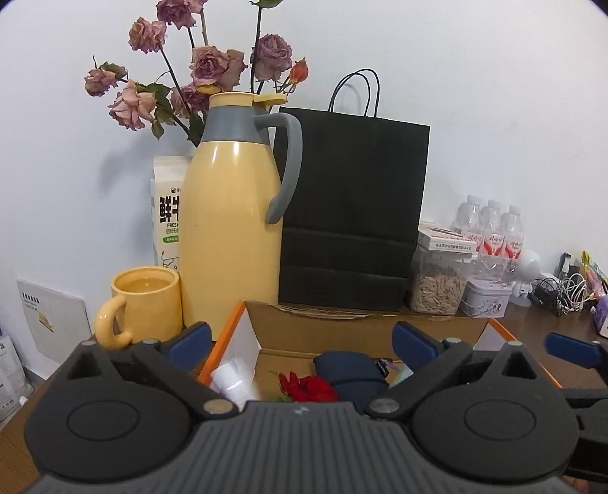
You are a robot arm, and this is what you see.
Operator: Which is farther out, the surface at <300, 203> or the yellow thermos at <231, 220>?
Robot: the surface at <300, 203>
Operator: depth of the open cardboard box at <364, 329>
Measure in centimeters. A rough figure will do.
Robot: 32 centimeters
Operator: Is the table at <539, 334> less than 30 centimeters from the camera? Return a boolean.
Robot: false
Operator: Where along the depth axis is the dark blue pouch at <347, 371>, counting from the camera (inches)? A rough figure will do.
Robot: 10 inches
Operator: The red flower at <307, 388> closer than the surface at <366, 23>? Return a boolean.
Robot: true
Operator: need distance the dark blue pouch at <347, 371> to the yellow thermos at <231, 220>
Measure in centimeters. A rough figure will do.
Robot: 20 centimeters
